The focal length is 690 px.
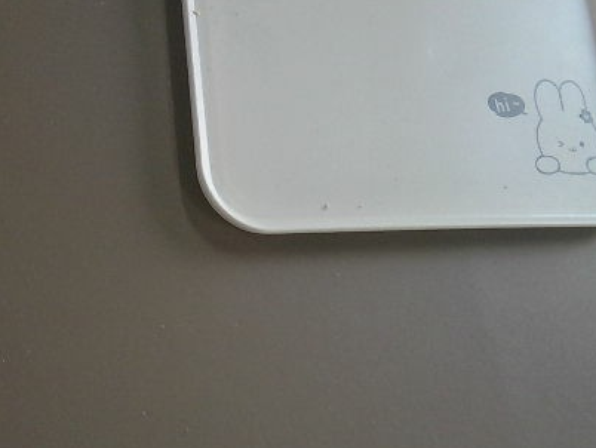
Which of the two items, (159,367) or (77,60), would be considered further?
(77,60)

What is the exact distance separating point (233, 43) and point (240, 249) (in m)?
0.111

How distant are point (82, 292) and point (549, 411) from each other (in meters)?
0.266

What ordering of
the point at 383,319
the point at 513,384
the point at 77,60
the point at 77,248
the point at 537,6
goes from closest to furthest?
1. the point at 77,248
2. the point at 77,60
3. the point at 383,319
4. the point at 513,384
5. the point at 537,6

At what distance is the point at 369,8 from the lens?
0.410 meters

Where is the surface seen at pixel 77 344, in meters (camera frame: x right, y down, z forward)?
(-0.097, 0.053, 0.298)

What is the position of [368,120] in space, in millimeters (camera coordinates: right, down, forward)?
(39, -57, 390)

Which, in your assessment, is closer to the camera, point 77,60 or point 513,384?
point 77,60

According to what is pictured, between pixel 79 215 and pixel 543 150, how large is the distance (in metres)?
0.283

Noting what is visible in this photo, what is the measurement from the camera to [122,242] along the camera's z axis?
12.48 inches

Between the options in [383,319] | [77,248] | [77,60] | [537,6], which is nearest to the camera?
[77,248]

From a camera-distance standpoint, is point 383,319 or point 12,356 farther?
point 383,319

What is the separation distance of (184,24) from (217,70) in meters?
0.028

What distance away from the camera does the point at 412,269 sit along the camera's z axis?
379 mm

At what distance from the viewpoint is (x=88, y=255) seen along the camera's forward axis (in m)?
0.309

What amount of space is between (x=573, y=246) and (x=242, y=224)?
21.8 cm

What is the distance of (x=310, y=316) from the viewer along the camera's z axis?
0.347 meters

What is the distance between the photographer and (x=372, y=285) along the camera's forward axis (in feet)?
1.203

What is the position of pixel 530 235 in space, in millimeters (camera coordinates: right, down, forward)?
(138, 7, 419)

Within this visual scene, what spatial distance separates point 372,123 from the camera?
0.390m

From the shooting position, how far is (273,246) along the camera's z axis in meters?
0.348

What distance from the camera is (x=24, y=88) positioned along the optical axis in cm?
31.6
